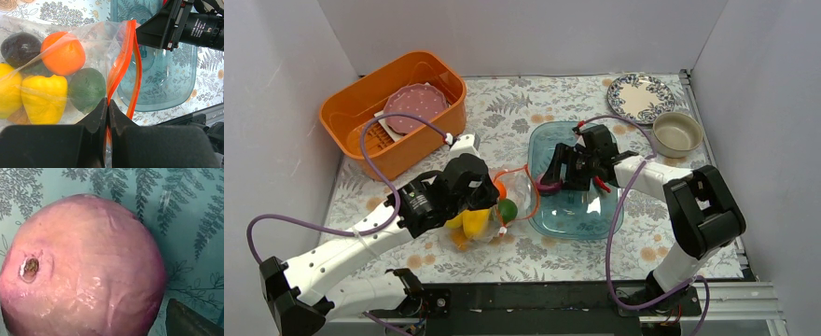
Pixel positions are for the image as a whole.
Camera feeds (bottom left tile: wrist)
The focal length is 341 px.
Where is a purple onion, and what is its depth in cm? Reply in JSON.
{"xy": [83, 283], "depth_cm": 11.4}
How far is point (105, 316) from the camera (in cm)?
11.3
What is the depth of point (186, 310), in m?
0.13
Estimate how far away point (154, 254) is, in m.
0.12
